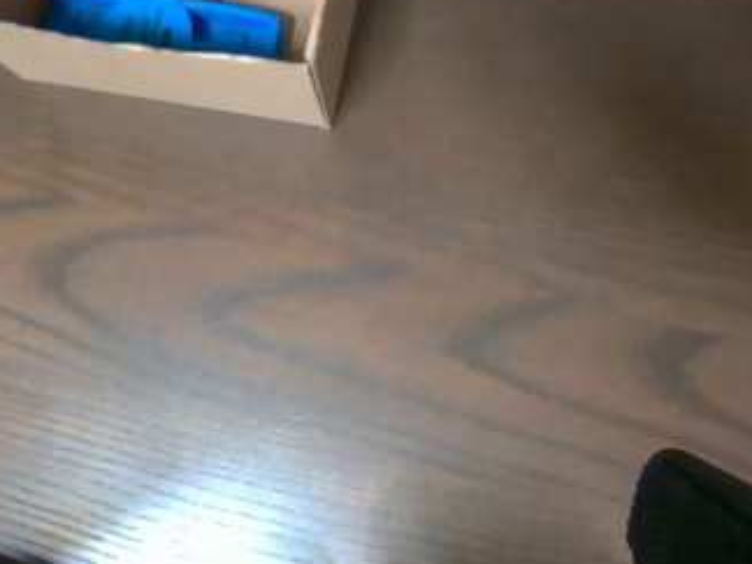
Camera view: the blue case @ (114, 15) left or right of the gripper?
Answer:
left
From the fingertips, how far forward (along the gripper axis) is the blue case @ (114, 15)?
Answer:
36.2 centimeters
